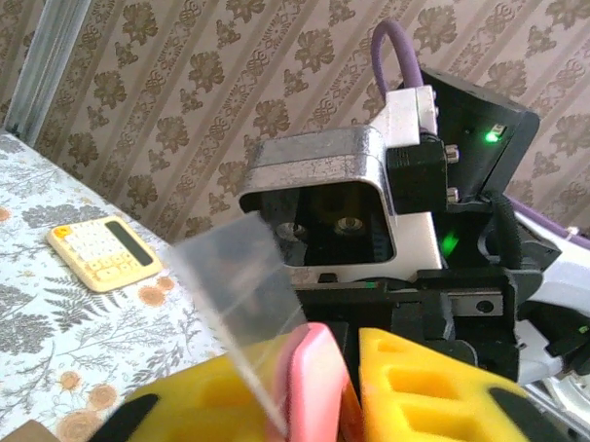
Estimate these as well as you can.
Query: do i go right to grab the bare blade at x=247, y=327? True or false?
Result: False
